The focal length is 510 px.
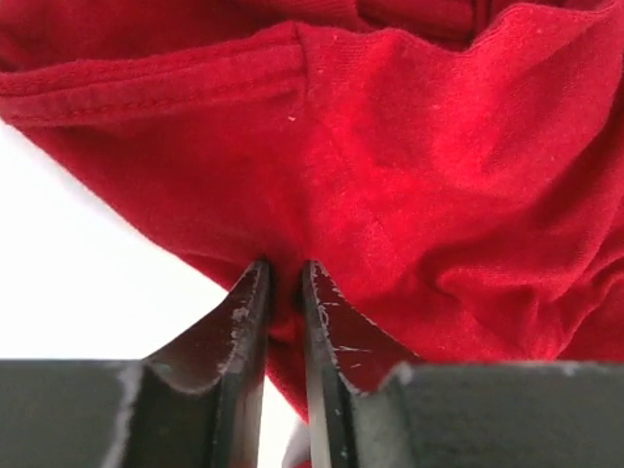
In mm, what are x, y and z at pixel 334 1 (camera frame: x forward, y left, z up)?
(115, -5, 54)

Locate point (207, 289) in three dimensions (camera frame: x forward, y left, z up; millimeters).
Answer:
(148, 31, -16)

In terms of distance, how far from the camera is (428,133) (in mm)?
129

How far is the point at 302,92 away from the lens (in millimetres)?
118

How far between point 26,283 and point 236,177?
6.3 cm

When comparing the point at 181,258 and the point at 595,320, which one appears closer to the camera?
the point at 181,258

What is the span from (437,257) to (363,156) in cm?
4.3

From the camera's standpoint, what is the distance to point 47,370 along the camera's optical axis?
3.2cm

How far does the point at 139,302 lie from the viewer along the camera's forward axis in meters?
0.141

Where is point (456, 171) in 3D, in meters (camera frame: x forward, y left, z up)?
(0.137, -0.039, 0.017)

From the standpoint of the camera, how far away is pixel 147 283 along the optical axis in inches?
5.53

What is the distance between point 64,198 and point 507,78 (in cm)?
11.9

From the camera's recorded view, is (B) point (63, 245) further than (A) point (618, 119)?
No

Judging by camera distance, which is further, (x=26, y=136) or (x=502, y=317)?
(x=502, y=317)

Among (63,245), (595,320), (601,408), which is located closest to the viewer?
(601,408)

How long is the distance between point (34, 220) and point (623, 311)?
19.3 centimetres

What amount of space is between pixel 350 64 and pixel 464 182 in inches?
1.88

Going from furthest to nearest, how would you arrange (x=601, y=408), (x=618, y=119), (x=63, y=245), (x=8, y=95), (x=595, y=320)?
1. (x=595, y=320)
2. (x=618, y=119)
3. (x=63, y=245)
4. (x=8, y=95)
5. (x=601, y=408)

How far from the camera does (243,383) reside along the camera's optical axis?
6.7 centimetres

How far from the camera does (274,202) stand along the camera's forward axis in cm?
13.1

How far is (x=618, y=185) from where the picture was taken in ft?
0.508

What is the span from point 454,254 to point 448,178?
0.093 feet

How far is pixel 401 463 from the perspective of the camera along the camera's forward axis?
3.6cm
